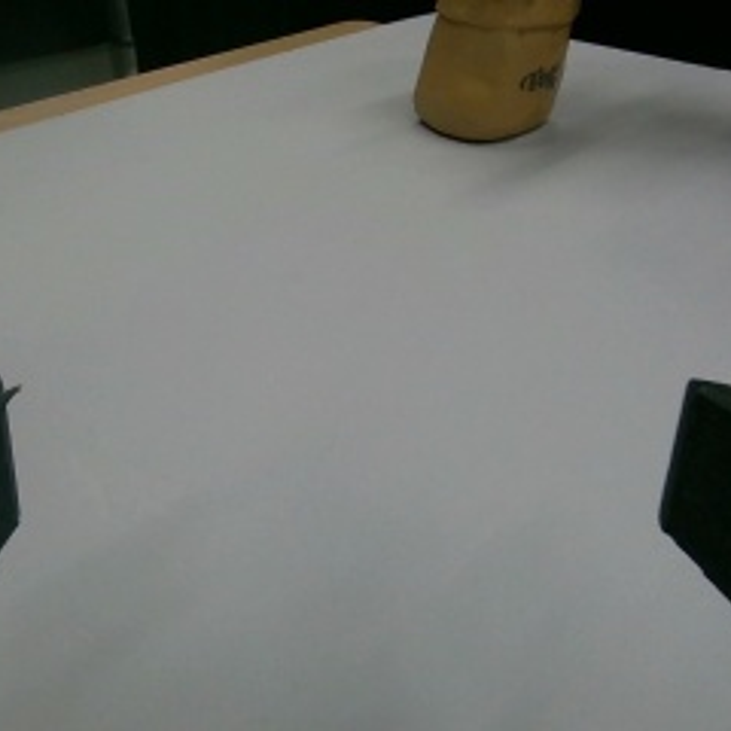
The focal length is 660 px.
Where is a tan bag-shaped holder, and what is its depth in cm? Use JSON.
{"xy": [497, 41], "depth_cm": 33.9}
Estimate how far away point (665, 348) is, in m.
0.234
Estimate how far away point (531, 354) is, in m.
0.233
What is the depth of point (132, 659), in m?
0.150
